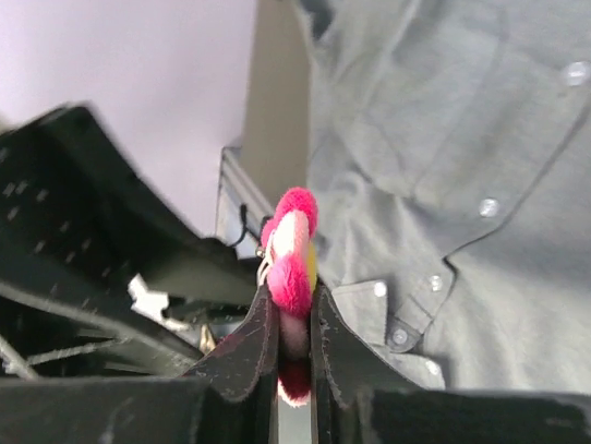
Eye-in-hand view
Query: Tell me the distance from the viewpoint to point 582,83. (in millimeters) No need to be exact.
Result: In camera coordinates, point 582,83 has a depth of 207 mm.
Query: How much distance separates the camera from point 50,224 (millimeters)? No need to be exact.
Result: From the viewpoint of this photo, point 50,224 is 190 mm away.
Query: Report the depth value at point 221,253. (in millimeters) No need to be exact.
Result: The estimated depth of point 221,253 from the camera is 201 mm.
